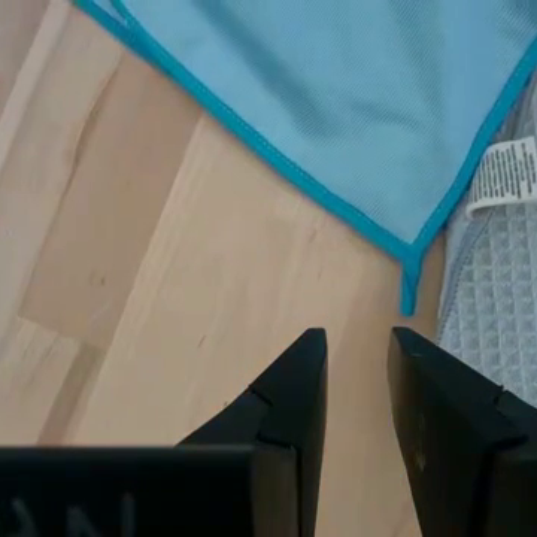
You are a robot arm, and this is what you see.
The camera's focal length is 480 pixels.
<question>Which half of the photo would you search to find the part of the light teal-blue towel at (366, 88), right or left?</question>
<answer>right</answer>
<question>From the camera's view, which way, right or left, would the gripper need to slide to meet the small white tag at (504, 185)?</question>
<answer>right</answer>
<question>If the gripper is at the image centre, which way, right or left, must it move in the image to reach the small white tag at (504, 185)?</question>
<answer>right</answer>
